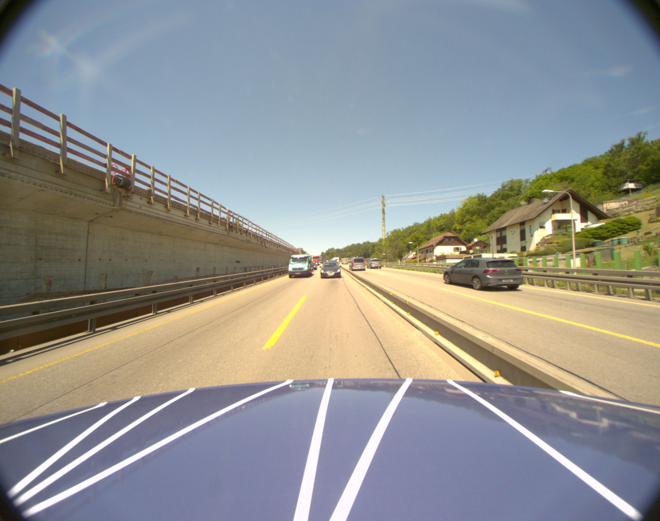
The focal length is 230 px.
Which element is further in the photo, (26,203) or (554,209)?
(554,209)

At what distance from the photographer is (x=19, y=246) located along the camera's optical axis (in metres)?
6.86

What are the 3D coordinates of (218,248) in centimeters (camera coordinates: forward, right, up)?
(1923, -939, 123)

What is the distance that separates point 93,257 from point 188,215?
4.96 m

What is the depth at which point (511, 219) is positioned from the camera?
153 feet

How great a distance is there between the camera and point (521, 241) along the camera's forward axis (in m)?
42.7

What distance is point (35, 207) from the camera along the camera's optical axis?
6.89 metres

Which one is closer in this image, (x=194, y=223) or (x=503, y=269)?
(x=503, y=269)

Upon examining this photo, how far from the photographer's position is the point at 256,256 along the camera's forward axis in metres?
29.7

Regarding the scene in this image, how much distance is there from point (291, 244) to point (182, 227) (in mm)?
40173

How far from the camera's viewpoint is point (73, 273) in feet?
27.4

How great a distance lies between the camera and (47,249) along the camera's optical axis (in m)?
7.56

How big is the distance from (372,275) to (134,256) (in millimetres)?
18343

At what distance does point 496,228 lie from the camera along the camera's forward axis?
158 feet

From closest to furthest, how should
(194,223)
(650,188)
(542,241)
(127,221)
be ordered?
(127,221) → (194,223) → (542,241) → (650,188)

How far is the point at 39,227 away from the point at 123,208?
2365mm

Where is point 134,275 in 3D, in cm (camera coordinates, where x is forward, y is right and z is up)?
(1097, -930, -56)

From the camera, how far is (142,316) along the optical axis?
8016 millimetres

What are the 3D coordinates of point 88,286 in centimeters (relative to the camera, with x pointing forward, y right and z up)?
(882, -926, -89)

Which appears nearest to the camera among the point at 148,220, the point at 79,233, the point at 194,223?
the point at 79,233

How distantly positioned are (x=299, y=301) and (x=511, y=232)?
51.5 metres

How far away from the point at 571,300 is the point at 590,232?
1584 inches

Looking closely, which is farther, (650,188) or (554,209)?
(650,188)
